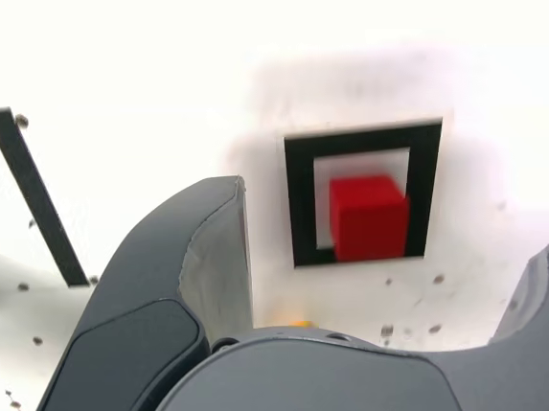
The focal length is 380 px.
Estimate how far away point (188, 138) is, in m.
0.242
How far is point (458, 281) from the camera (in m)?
0.290
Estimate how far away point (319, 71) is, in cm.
21.7
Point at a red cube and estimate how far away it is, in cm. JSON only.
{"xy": [369, 208], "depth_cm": 21.8}
